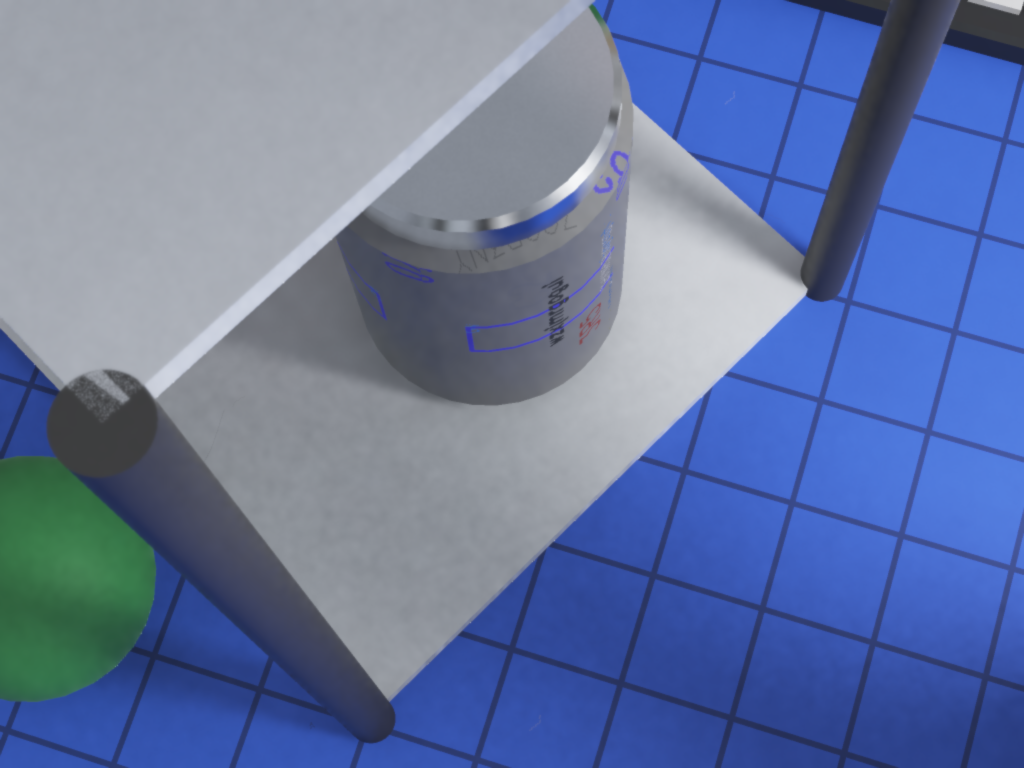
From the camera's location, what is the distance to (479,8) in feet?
0.774

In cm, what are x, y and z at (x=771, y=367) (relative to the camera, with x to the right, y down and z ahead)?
(7.7, -0.5, 54.1)

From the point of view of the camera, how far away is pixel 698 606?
1.710 feet

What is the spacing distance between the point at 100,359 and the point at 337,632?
30.2cm

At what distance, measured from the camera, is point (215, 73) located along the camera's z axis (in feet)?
0.769

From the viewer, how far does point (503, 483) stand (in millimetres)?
528

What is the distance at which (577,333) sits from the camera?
0.496 m

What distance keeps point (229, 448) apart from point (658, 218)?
14.6 centimetres

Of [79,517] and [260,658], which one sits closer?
[79,517]

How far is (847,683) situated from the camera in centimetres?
51.3

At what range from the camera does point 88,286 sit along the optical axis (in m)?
0.226

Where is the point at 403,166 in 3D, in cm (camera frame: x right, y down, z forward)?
(-1.4, -2.8, 23.4)

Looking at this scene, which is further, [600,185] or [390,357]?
[390,357]

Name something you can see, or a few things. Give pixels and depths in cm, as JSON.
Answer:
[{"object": "jar", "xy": [506, 232], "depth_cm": 41.1}]

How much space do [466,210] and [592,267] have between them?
6.0 centimetres

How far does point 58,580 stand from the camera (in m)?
0.466

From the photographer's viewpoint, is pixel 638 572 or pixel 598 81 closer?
pixel 598 81
